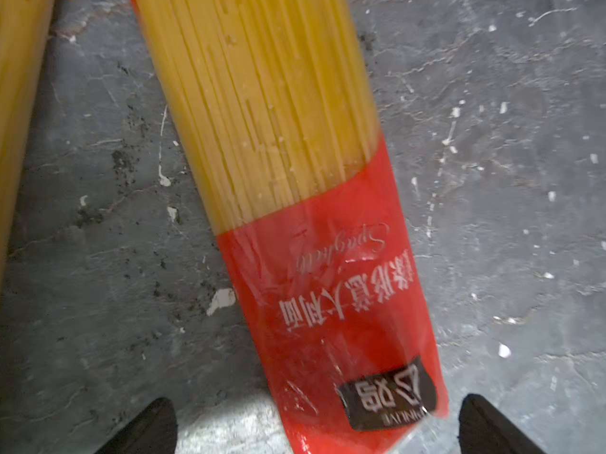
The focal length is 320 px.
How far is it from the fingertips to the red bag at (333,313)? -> approx. 3.2 cm
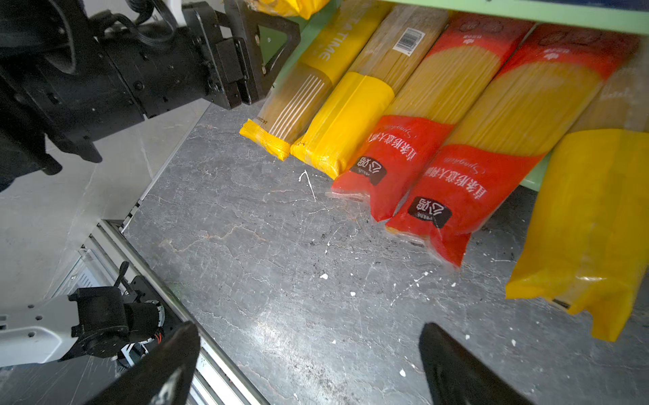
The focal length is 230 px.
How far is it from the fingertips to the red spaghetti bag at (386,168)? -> approx. 17.3 cm
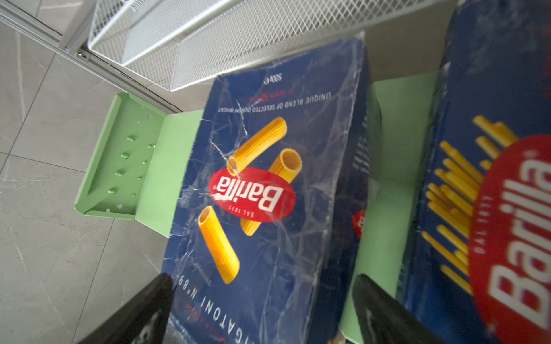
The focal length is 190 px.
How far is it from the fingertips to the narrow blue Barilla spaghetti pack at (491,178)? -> approx. 11.6 cm
